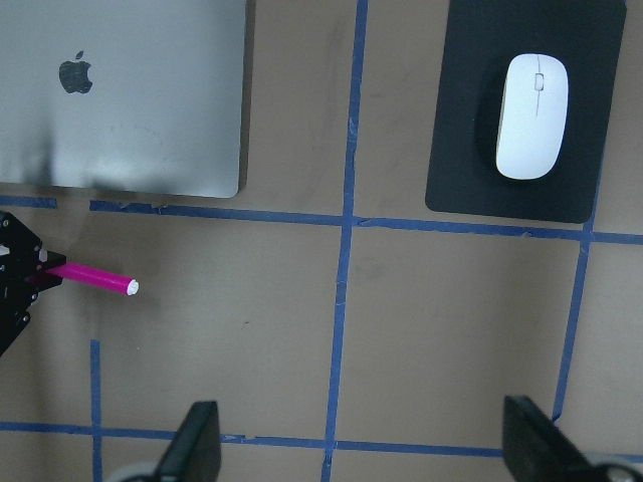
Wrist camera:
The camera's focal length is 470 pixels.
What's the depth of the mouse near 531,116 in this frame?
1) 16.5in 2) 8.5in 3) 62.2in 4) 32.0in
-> 1)
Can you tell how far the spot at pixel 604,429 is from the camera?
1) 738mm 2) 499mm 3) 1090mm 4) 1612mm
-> 2)
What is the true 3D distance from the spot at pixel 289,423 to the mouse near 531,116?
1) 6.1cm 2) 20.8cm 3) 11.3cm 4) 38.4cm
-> 4)
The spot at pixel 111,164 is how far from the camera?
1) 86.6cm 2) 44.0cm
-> 2)
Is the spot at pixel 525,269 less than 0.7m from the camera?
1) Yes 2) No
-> 1)
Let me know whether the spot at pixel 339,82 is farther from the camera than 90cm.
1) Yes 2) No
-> 2)
